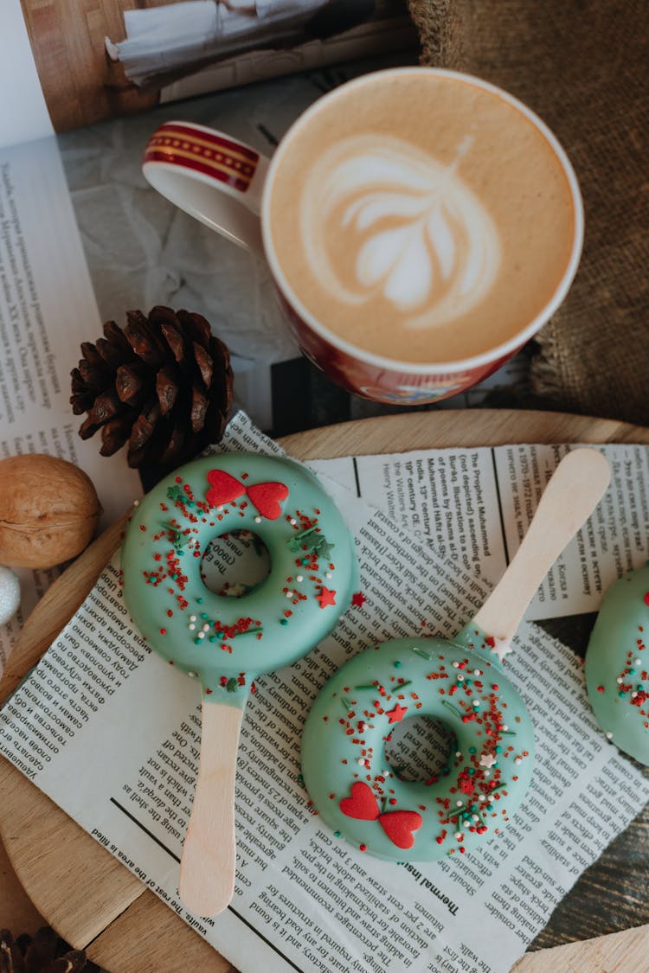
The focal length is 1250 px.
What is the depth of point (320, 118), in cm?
31.4
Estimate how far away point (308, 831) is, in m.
0.378
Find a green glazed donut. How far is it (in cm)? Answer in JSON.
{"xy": [264, 608], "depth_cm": 36.5}
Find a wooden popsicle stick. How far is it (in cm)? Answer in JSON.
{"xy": [211, 816], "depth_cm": 36.2}
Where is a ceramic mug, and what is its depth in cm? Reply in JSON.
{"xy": [396, 227], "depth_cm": 31.5}
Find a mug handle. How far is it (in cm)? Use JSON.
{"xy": [209, 179], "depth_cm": 31.8}
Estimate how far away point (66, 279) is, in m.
0.422
